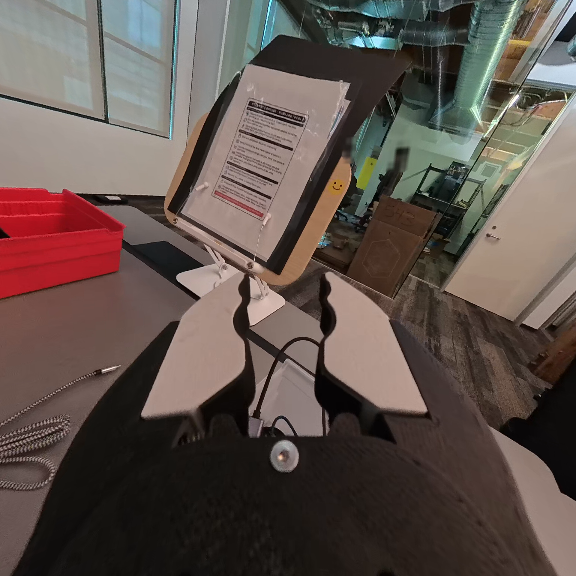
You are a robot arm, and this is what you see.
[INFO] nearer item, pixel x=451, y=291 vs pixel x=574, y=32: pixel x=574, y=32
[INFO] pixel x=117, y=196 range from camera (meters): 2.7
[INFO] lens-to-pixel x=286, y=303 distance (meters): 0.6
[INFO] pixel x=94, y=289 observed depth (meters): 0.4
